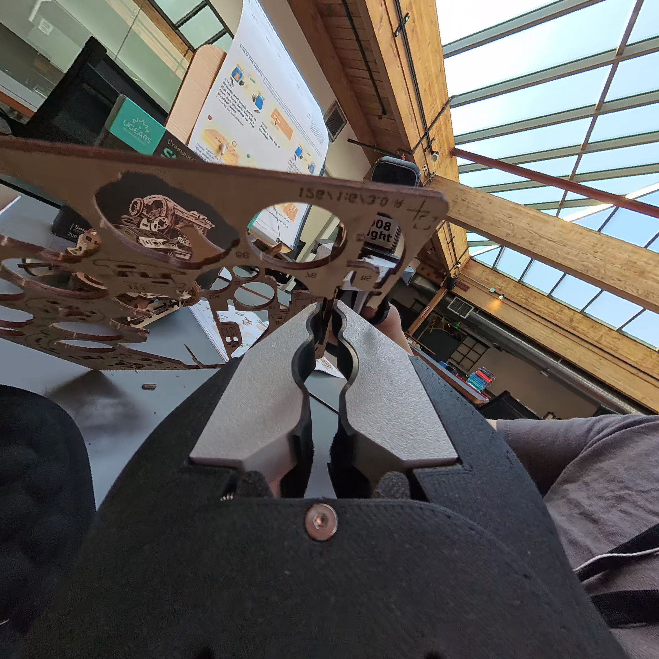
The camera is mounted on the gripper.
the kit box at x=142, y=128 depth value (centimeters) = 31
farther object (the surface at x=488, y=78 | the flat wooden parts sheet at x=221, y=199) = surface at x=488, y=78
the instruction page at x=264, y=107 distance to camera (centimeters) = 54
